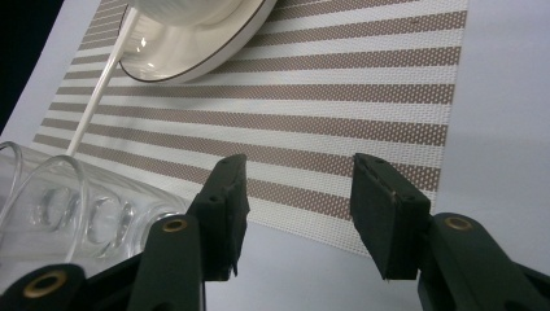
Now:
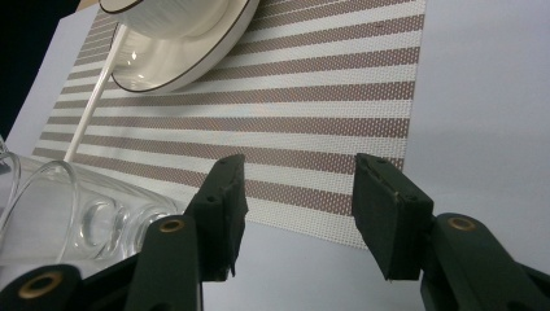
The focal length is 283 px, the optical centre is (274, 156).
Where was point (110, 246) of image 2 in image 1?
[115, 244]
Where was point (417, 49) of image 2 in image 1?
[457, 49]
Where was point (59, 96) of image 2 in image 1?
[62, 81]
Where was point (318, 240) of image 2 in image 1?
[341, 251]
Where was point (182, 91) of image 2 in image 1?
[194, 82]
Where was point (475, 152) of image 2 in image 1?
[524, 166]
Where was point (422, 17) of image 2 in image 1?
[464, 14]
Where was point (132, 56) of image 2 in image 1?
[142, 43]
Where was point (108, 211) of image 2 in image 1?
[113, 207]
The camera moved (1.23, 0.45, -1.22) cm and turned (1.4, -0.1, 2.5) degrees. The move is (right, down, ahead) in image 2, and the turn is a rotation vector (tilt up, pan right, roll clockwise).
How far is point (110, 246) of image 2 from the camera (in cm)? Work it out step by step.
In image 1: (115, 244)
Lens distortion: small
Corrected for the turn = (115, 244) rotated by (-1.4, 0.1, -2.5) degrees = (119, 258)
Shift in y = 258 - 246 = 12 px
Pixels from centre = 258 - 156 = 102 px
Depth = (focal length * move down - pixels from centre * move ahead) / shift = (283 * 0.45 - 102 * (-1.22)) / 12 = (127.35 - (-124.44)) / 12 = 251.79 / 12 = 21.0 cm
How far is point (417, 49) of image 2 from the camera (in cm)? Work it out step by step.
In image 1: (457, 49)
Lens distortion: small
Corrected for the turn = (457, 49) rotated by (-1.4, 0.1, -2.5) degrees = (451, 49)
Shift in x = 451 - 417 = 34 px
Pixels from centre = 451 - 274 = 177 px
Depth = (focal length * move right - pixels from centre * move ahead) / shift = (283 * 1.23 - 177 * (-1.22)) / 34 = (348.09 - (-215.94)) / 34 = 564.03 / 34 = 16.6 cm
